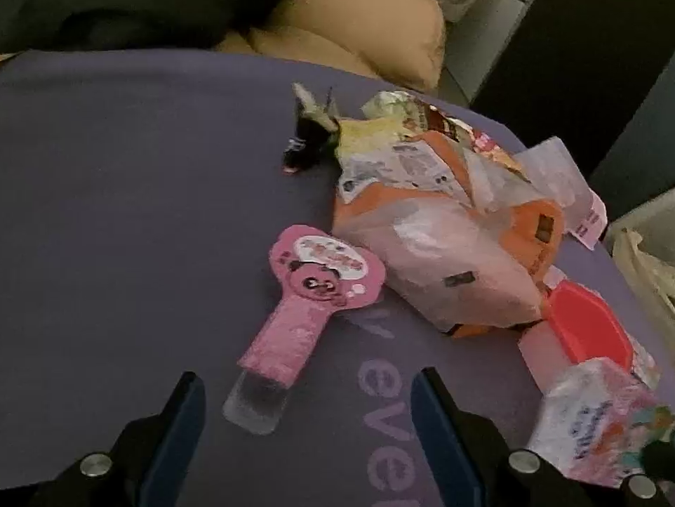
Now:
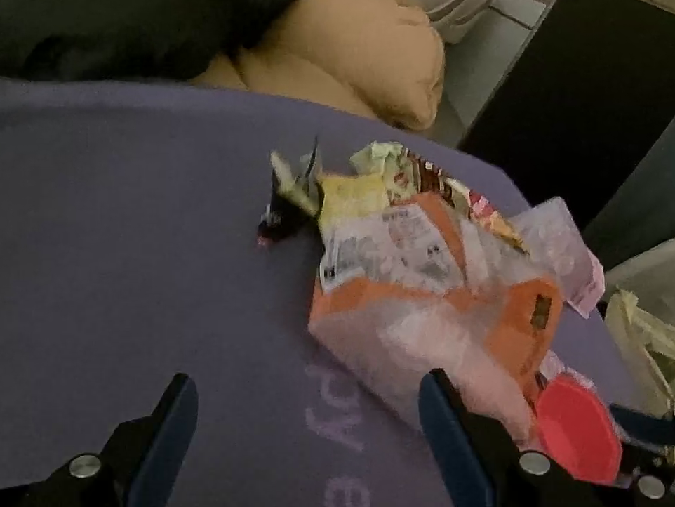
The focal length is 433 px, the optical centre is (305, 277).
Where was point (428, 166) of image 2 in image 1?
[432, 108]
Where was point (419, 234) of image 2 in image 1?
[427, 166]
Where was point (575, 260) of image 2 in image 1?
[575, 194]
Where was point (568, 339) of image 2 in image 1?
[573, 263]
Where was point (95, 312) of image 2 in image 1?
[140, 228]
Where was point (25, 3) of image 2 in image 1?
out of view
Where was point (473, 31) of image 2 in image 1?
[472, 9]
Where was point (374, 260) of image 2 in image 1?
[388, 179]
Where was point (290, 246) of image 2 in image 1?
[313, 175]
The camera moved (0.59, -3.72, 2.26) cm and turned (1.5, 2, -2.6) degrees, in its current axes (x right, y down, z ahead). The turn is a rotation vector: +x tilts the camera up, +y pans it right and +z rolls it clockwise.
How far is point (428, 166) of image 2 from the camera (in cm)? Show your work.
Same point in image 1: (432, 108)
Lens distortion: too large to triangulate
Estimated depth ≈ 28.0 cm
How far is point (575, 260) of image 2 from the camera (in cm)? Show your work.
Same point in image 1: (575, 194)
Lens distortion: too large to triangulate
Estimated depth ≈ 28.6 cm
